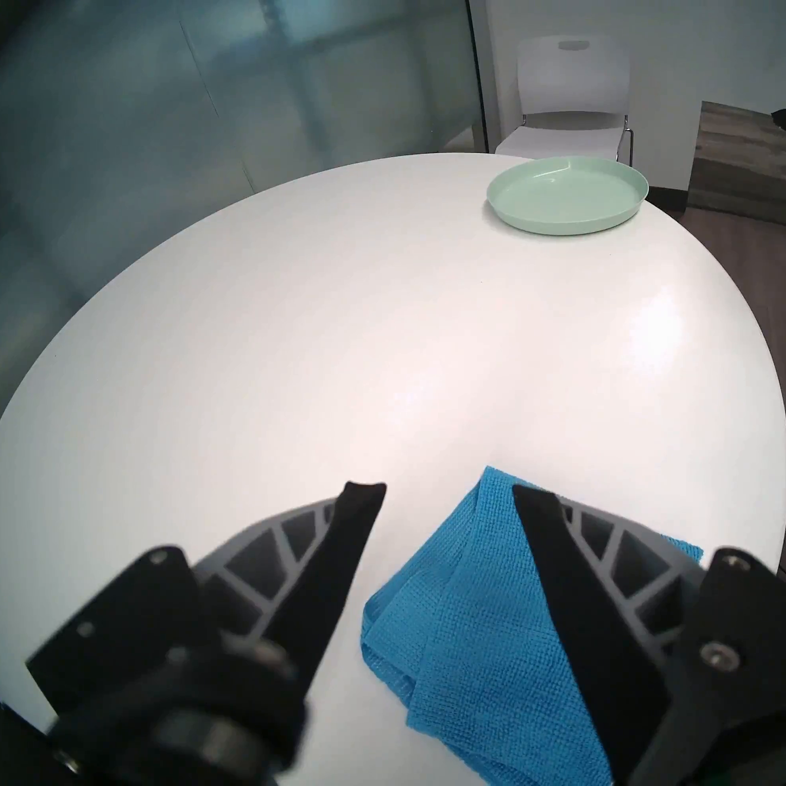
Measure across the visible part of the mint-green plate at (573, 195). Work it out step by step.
True size ≈ 18.1 cm
Opposite edges: (489, 201), (648, 189)
Size in pixels = sqrt((648 - 489)^2 + (201 - 189)^2) = 159 px
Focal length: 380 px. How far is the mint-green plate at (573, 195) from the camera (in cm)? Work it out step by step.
Depth = focal length * true size / size in pixels = 380 * 18.1 / 159 = 43.3 cm
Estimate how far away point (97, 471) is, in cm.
29.5
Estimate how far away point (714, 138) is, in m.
2.341
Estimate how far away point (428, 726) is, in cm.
15.3
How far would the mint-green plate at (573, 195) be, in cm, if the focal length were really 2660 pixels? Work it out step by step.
Depth = focal length * true size / size in pixels = 2660 * 18.1 / 159 = 302.8 cm
